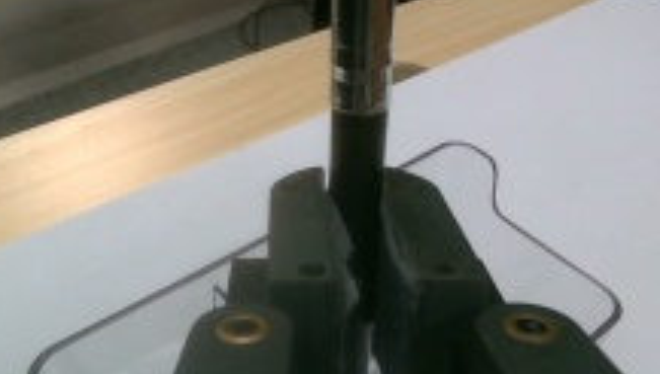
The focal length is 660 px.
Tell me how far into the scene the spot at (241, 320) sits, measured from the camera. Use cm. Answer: 7.1 cm.
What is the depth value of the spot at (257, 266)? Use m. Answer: 0.089 m or so.
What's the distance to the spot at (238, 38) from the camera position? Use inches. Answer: I'd say 72.3 in.
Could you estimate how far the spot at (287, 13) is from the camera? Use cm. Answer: 198.6 cm or so.
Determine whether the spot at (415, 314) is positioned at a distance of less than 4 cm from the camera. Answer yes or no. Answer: No
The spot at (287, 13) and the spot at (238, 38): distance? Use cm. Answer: Just about 22.3 cm.
